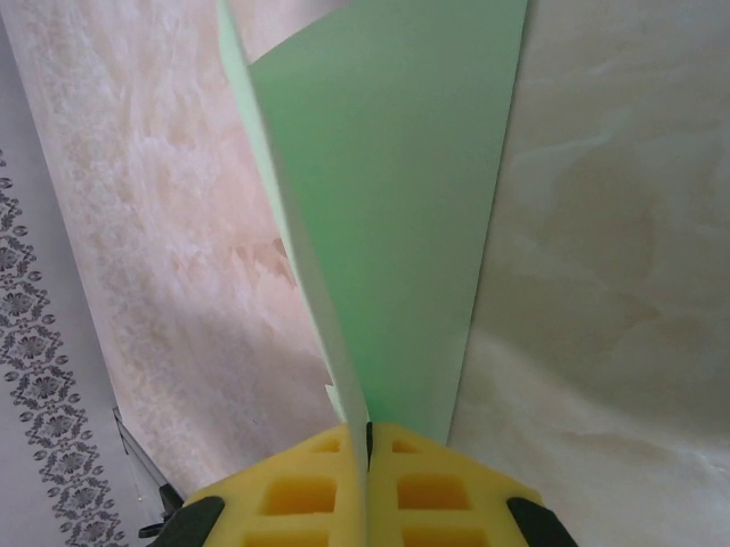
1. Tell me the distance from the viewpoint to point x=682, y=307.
About 8.2 centimeters.
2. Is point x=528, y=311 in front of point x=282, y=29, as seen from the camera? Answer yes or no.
yes
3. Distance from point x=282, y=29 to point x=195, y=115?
Straight line: 8.1 centimeters.
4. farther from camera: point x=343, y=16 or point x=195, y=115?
Farther: point x=195, y=115
